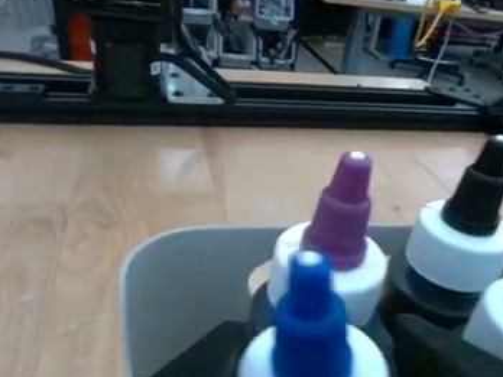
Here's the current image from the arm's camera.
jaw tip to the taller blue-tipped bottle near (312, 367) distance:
33 millimetres
